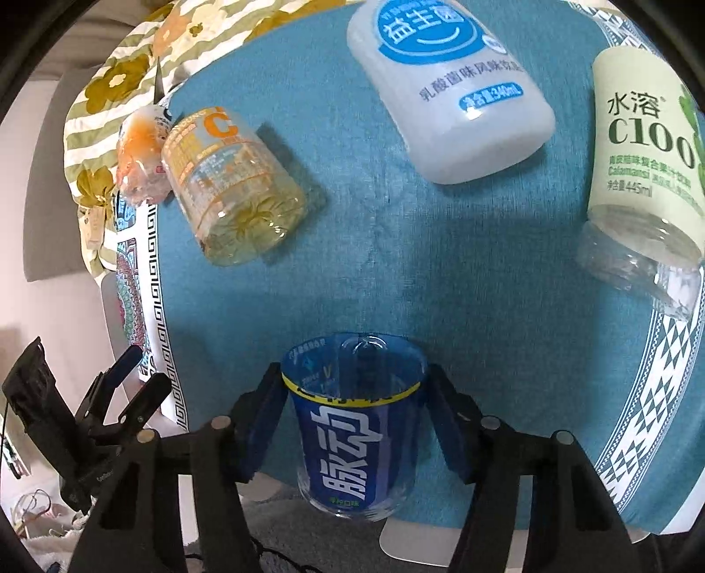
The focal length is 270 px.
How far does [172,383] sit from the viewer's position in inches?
10.25

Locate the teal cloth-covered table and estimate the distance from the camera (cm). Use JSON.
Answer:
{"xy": [441, 273], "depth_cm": 12.6}

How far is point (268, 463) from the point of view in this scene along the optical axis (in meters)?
0.21

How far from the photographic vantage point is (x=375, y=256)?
0.450 feet

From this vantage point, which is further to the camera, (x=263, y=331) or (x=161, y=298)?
(x=161, y=298)

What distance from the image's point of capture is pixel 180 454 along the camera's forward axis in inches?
2.42

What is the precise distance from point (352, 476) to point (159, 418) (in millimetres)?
338

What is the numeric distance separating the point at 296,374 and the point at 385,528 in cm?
17.0

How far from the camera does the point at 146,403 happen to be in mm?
135

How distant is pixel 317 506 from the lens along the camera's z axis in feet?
0.34

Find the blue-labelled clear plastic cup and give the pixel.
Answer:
(355, 437)

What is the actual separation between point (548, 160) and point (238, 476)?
17.6cm

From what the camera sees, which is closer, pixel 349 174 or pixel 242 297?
pixel 349 174

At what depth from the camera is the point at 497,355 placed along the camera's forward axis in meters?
0.12

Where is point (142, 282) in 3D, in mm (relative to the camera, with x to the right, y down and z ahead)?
(-247, -22, 245)

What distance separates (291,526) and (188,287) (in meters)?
0.23

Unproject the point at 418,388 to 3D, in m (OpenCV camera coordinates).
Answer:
(0.024, 0.033, 0.096)

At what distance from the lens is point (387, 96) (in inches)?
2.94

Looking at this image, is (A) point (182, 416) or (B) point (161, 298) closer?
(B) point (161, 298)
